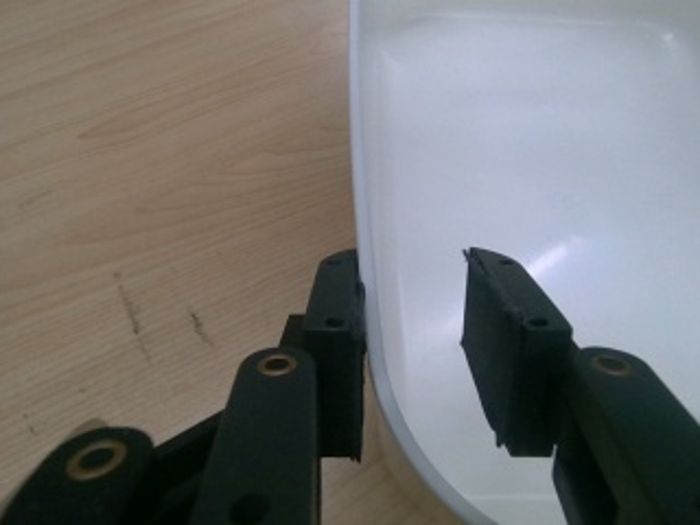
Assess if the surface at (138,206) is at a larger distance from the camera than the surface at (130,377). Yes.
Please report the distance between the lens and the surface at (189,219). About 20.8 cm.
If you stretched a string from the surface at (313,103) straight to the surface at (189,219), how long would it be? About 8.8 cm.
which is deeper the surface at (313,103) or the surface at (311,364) The surface at (313,103).
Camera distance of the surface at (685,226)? About 20.9 cm.
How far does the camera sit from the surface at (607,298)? About 19.2 cm.
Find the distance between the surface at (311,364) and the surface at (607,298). About 16.4 cm.
